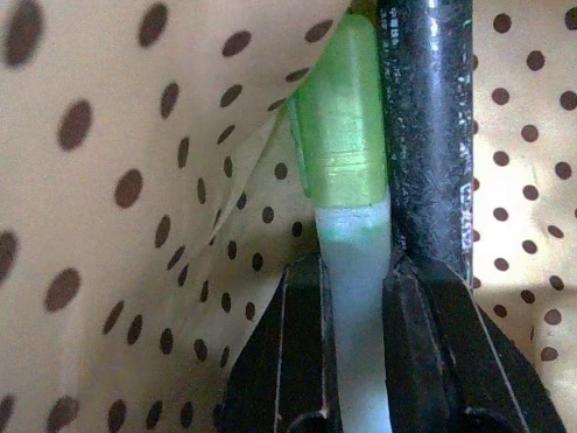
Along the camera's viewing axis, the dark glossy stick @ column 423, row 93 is 3.4 inches out.
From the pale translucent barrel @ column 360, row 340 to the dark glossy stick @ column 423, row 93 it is 1.9 inches.
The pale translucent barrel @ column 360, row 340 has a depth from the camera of 3.5 inches.
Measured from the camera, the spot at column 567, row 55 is 3.5 inches away.
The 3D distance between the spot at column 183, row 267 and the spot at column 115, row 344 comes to 0.8 inches.
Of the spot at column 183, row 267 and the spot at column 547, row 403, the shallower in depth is the spot at column 547, row 403.
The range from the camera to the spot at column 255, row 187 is 3.9 inches.
